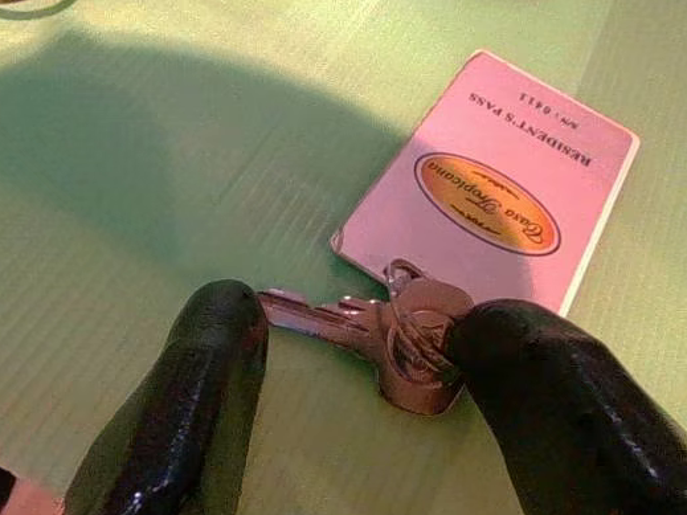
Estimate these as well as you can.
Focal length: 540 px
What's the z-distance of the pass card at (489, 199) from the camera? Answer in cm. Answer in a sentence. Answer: It's 13 centimeters away.
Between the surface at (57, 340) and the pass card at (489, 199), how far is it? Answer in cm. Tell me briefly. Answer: roughly 10 centimeters
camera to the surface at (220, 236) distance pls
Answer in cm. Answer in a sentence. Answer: I'd say 11 centimeters.
